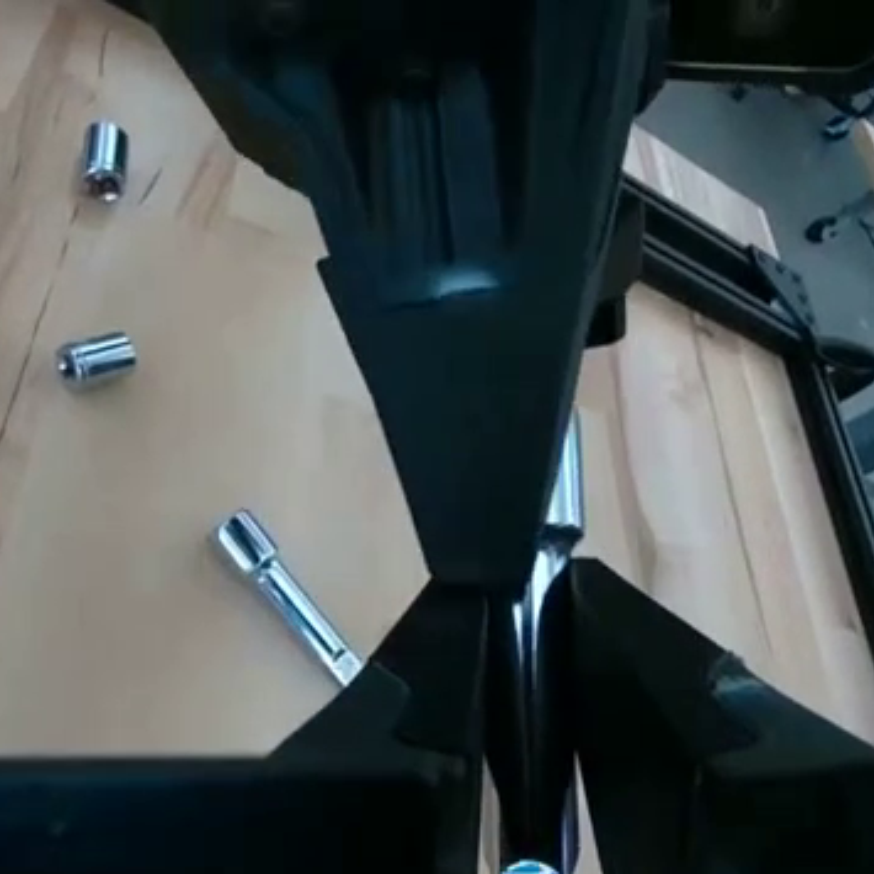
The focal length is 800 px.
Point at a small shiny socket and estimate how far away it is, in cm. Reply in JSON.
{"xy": [92, 358], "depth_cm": 25.7}
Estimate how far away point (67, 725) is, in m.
0.215
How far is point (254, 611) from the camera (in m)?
0.260
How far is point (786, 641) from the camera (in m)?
0.419
